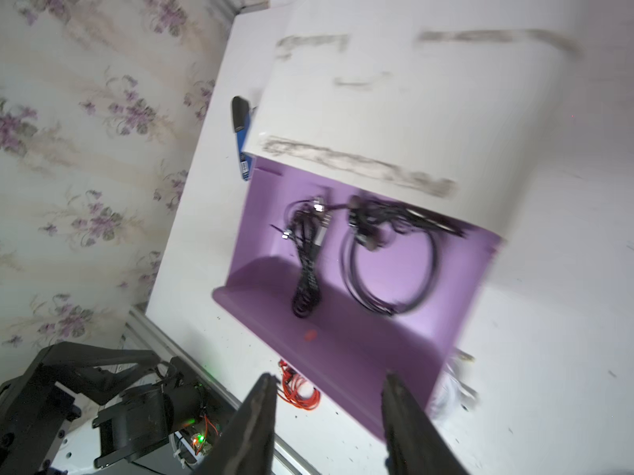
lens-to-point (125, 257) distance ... 636 mm.
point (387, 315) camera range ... 211 mm.
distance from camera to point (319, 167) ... 171 mm.
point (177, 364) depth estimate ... 532 mm.
